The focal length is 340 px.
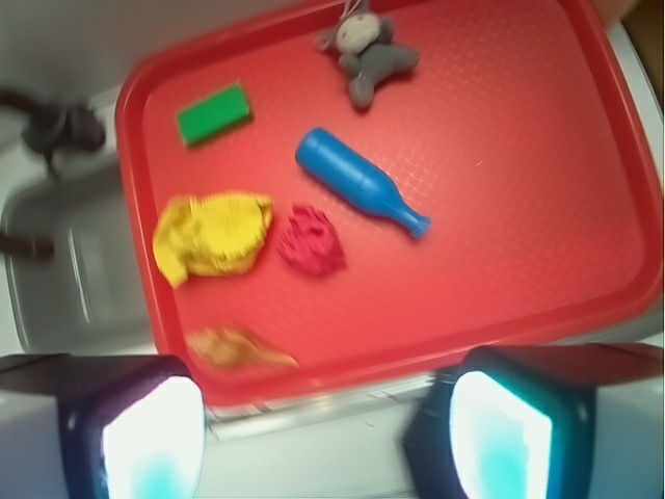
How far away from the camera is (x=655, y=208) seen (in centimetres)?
24.5

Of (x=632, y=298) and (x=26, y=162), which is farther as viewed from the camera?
(x=26, y=162)

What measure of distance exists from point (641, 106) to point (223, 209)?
14.63 inches

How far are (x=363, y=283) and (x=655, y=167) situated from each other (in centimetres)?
25.5

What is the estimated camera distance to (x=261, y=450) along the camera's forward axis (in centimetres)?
30.0

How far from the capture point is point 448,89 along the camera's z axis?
273 mm

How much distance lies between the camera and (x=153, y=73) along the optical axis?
0.999 ft

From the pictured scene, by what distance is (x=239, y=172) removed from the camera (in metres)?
0.294

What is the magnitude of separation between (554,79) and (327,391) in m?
0.318

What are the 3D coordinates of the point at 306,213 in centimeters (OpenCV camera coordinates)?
(-0.8, -3.2, 26.9)

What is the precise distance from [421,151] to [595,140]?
5.70 inches

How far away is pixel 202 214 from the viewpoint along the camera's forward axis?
26.1cm

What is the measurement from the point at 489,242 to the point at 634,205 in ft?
0.414

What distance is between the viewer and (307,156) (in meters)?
0.257

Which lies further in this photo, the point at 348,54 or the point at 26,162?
the point at 26,162

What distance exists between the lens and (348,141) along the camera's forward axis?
282 millimetres

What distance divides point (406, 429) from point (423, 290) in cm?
11.6

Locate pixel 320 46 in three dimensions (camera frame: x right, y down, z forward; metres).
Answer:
(0.004, -0.177, 0.284)

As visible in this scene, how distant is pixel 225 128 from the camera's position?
29.2 cm

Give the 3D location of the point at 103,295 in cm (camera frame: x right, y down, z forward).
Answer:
(-20.8, 4.0, 32.7)
